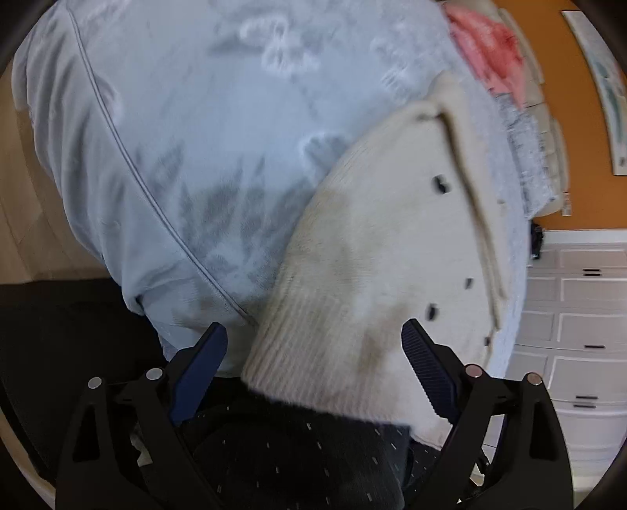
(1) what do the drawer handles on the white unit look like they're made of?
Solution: They look like dark metal, though it could be painted plastic.
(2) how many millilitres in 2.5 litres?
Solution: 2500 ml
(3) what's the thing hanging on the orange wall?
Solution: a framed picture or canvas
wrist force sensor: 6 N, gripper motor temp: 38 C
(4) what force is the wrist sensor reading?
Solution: The wrist force sensor reads 6 N.
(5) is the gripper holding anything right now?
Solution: no, the jaws look open and empty
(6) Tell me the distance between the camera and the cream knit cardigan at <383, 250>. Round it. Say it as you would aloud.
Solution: fifteen centimetres
